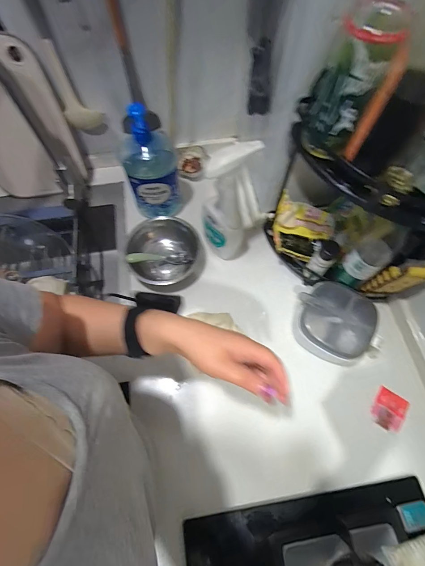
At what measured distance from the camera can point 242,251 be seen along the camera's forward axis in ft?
2.216

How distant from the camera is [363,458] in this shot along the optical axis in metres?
0.509

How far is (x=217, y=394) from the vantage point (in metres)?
0.558

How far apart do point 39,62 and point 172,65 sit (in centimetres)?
27.4

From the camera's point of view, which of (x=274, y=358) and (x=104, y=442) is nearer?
(x=104, y=442)

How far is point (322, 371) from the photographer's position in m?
0.567

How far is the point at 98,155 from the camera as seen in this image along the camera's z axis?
731 mm

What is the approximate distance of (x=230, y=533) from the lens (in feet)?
1.522

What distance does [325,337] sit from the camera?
0.543 m

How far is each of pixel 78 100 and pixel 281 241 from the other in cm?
50.3

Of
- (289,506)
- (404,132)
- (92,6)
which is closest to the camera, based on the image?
(404,132)

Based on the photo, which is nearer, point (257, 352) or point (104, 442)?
point (104, 442)

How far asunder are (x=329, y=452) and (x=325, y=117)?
548 millimetres

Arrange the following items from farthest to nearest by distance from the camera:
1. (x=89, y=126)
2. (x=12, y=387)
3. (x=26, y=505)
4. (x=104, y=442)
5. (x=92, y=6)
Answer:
(x=89, y=126), (x=92, y=6), (x=104, y=442), (x=12, y=387), (x=26, y=505)

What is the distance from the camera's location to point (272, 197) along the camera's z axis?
0.616m

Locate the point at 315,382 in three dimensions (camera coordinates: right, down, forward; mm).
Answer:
(204, 198, 560)

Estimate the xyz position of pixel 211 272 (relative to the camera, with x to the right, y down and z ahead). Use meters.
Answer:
(-0.002, -0.023, 0.648)

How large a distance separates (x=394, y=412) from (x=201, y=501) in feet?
1.289

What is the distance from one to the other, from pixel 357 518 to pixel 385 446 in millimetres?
130

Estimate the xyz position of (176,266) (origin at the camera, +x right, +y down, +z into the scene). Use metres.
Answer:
(-0.085, -0.038, 0.656)

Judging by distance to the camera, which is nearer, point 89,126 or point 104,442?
point 104,442

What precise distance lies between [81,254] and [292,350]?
66.8 cm

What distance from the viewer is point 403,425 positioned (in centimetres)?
53.1
